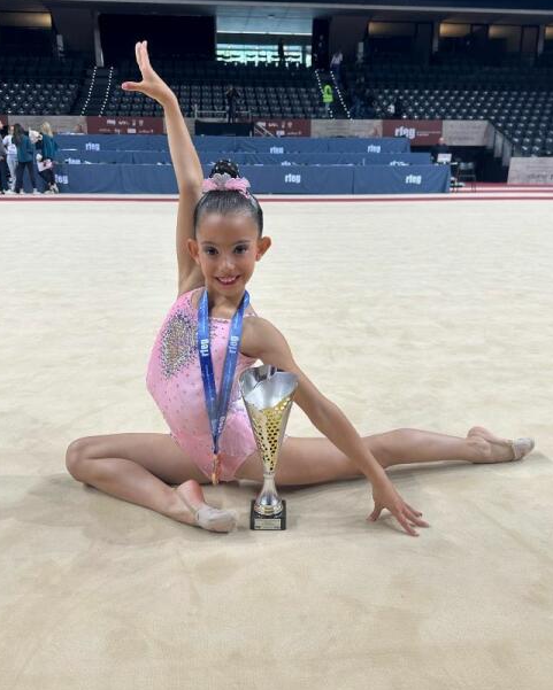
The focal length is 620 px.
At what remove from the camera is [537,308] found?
429 centimetres

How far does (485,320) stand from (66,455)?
9.38 ft

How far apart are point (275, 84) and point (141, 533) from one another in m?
25.9

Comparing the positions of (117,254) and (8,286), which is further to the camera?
(117,254)

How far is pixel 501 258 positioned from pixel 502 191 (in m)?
14.2

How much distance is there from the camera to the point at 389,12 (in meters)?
26.8

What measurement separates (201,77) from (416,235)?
19.4m

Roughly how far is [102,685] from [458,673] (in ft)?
2.18

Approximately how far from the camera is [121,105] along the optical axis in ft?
74.4

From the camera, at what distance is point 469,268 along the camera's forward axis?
6.00m

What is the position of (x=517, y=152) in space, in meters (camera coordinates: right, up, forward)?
(8.73, 6.98, 22.34)

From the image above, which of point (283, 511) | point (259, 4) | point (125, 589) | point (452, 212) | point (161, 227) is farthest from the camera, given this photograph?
point (259, 4)

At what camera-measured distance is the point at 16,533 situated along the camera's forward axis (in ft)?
5.43

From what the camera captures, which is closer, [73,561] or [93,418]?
[73,561]

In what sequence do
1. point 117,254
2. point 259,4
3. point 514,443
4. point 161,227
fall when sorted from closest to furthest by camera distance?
point 514,443 < point 117,254 < point 161,227 < point 259,4

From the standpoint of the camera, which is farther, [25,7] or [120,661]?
[25,7]

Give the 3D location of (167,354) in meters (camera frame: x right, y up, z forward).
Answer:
(-0.32, -0.03, 1.81)

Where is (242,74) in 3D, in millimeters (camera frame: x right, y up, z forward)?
(-1413, 11118, 25396)

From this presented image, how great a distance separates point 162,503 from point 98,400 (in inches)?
39.6

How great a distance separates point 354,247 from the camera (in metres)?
7.40

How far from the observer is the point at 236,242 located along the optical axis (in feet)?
5.13

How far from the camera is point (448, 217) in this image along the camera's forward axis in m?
11.2

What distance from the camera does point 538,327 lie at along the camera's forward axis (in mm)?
3780
